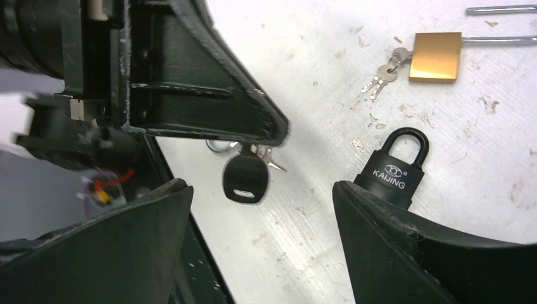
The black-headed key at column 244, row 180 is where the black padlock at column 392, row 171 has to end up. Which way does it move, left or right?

Left

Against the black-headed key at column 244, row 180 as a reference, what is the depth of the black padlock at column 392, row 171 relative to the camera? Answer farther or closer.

Farther

